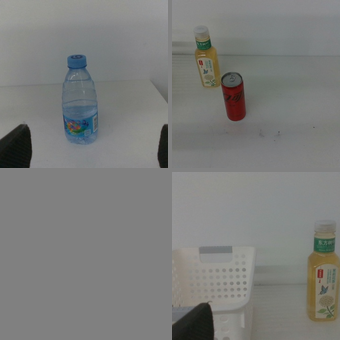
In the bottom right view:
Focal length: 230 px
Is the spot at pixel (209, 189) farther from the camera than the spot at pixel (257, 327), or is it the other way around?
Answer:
The farther one is the spot at pixel (209, 189).
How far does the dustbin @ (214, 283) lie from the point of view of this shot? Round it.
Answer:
Looks like 21 in.
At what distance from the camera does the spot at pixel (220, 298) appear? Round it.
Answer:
Maybe 21 in.
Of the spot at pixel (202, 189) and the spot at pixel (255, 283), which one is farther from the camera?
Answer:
The spot at pixel (255, 283) is the farther one.
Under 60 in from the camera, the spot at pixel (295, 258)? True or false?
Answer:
True
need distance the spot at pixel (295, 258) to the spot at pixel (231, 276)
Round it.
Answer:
Just about 8 in.
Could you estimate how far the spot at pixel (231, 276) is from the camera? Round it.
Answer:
I'd say 21 in.
